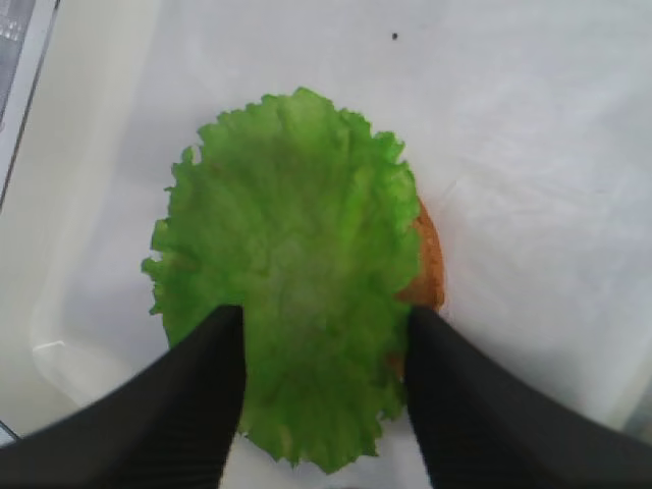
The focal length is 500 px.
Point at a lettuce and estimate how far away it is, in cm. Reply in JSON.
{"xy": [289, 275], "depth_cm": 15.7}
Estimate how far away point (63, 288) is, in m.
0.227
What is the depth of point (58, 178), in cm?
21.6
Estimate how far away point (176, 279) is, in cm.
17.4
